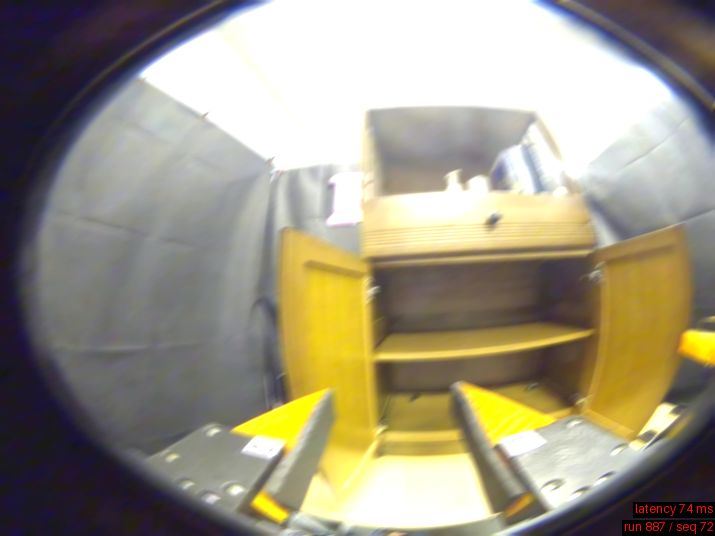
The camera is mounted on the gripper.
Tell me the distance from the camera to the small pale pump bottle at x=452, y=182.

The small pale pump bottle at x=452, y=182 is at a depth of 30.2 cm.

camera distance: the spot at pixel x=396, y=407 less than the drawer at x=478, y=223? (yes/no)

no

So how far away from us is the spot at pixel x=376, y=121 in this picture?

The spot at pixel x=376, y=121 lies at roughly 29.1 cm from the camera.

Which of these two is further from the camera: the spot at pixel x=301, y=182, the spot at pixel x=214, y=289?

Of the spot at pixel x=301, y=182 and the spot at pixel x=214, y=289, the one farther from the camera is the spot at pixel x=301, y=182.

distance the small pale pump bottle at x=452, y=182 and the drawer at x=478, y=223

Between the small pale pump bottle at x=452, y=182 and the drawer at x=478, y=223, the distance is 15.4 cm.

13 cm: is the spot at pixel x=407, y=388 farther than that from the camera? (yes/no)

yes

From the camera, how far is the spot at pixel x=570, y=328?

The estimated depth of the spot at pixel x=570, y=328 from the camera is 17.2 cm.

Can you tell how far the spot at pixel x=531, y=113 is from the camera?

The range from the camera to the spot at pixel x=531, y=113 is 21.1 cm.

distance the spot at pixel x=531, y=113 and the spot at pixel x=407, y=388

As the crow flies, the spot at pixel x=531, y=113 to the spot at pixel x=407, y=388 is 52.4 cm.

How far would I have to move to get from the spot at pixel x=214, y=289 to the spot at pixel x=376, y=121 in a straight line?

A string stretched from the spot at pixel x=214, y=289 to the spot at pixel x=376, y=121 would measure 40.3 cm.

